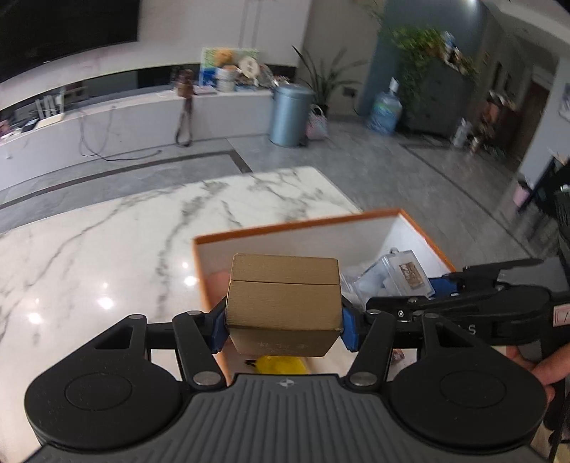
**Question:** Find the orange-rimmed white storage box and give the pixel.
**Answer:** column 299, row 228

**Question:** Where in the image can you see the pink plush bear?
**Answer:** Not in the image.

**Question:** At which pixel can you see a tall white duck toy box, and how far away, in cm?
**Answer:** No tall white duck toy box visible.

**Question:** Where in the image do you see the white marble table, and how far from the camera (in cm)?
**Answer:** column 89, row 256, 34.8 centimetres

